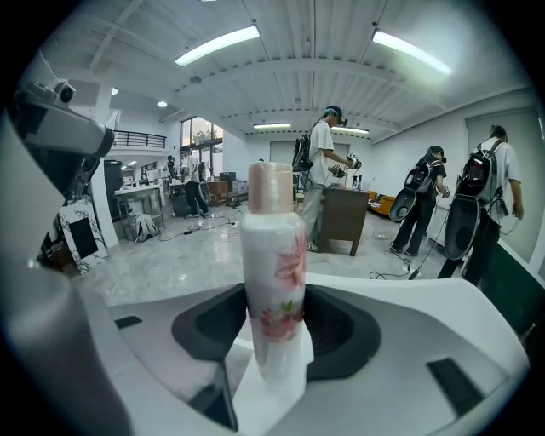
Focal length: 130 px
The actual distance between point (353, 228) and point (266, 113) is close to 13 ft.
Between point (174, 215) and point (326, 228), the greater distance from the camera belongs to point (174, 215).
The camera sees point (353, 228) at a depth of 4 ft.
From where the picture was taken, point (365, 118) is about 9 ft away.
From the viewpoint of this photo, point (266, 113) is 11 ft away.
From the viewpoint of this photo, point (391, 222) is 9 ft away.
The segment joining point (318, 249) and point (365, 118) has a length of 14 ft.
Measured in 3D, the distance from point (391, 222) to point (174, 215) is 18 ft.
